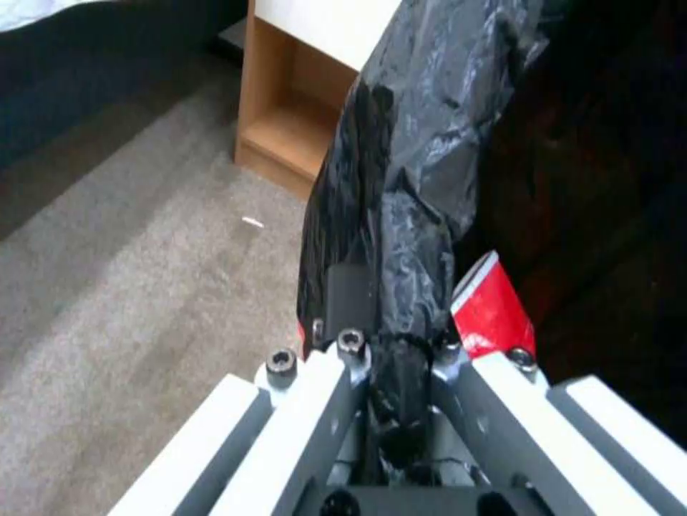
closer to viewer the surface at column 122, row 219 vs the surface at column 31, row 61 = surface at column 31, row 61
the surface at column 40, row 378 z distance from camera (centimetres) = 48.0
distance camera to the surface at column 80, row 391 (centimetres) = 48.5
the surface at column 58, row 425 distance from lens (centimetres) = 45.5
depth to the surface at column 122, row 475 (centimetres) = 44.5
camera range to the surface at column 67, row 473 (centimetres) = 43.0
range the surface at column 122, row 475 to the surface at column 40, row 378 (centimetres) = 16.4
